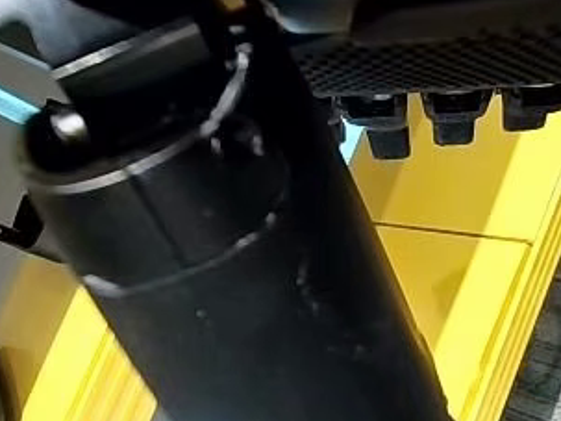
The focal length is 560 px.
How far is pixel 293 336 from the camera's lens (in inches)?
2.75

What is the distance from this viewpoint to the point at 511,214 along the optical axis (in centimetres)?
67.4

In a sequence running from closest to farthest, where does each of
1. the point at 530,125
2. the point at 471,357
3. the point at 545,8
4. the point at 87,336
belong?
the point at 545,8 < the point at 530,125 < the point at 87,336 < the point at 471,357

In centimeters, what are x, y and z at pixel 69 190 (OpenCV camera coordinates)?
(-2.2, -0.2, 6.7)

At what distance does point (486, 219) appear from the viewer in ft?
2.32

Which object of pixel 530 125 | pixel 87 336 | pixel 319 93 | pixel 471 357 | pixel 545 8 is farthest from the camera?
pixel 471 357

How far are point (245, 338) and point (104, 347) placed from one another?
382 mm

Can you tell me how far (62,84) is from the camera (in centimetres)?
7.5

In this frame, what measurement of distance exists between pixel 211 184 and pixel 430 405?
0.157ft

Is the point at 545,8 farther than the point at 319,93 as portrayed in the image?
No

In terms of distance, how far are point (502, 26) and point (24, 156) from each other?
2.27 inches

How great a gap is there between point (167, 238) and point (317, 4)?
0.099 ft

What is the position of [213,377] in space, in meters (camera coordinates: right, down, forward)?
(-0.008, 0.021, 0.072)

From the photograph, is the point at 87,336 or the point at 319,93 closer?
the point at 319,93

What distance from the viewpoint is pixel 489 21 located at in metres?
0.06

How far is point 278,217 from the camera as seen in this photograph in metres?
0.07

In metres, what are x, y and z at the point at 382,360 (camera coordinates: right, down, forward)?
(0.014, 0.021, 0.075)

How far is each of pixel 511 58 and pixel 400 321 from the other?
0.128ft

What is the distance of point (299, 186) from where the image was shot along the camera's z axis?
6.9 cm

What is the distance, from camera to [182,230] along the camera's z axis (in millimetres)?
66

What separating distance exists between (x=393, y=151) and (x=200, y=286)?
0.360ft

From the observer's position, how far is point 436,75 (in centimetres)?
8.3
